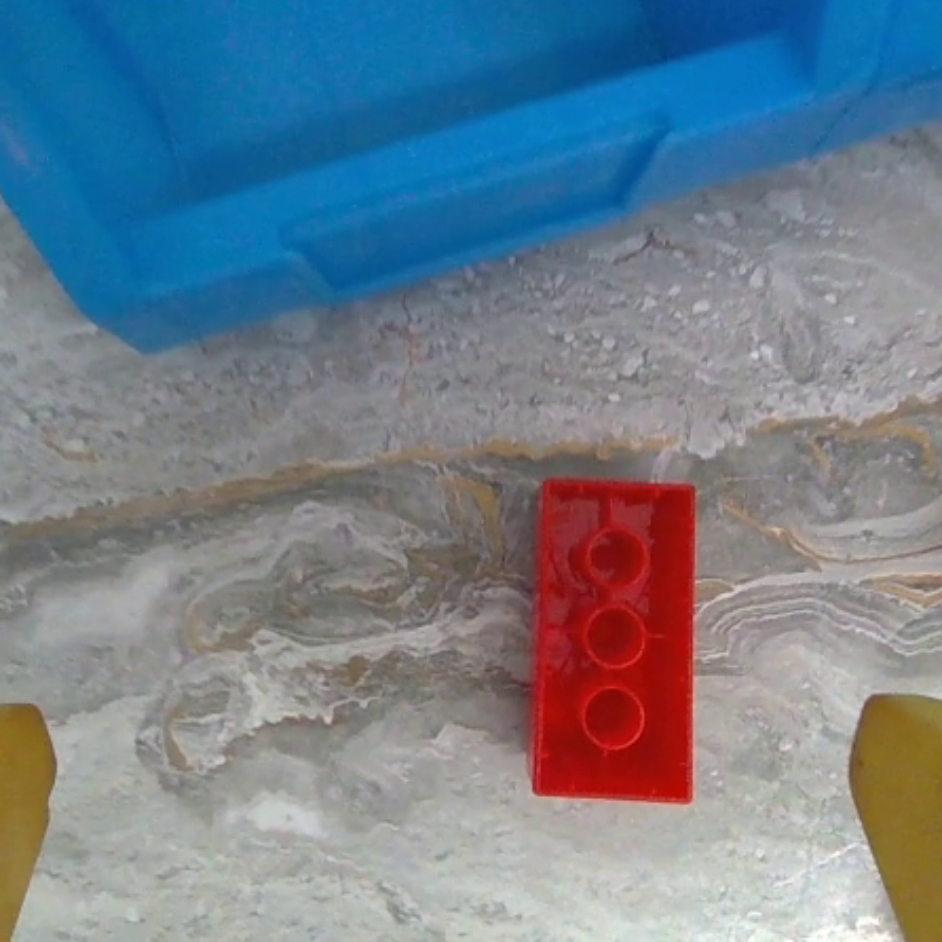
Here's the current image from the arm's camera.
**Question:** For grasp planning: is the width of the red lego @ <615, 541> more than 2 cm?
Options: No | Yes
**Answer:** Yes

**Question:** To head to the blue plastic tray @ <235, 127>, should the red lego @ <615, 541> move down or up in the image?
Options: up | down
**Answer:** up

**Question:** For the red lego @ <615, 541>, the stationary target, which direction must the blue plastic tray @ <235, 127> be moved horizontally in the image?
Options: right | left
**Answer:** right

